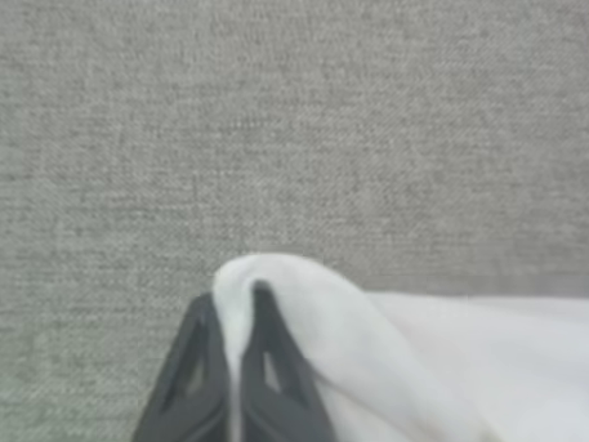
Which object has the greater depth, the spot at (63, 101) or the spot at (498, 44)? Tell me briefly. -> the spot at (498, 44)
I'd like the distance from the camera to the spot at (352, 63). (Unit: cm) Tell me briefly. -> 14.1 centimeters.
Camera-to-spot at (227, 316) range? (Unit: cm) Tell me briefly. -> 9.2 centimeters or so.
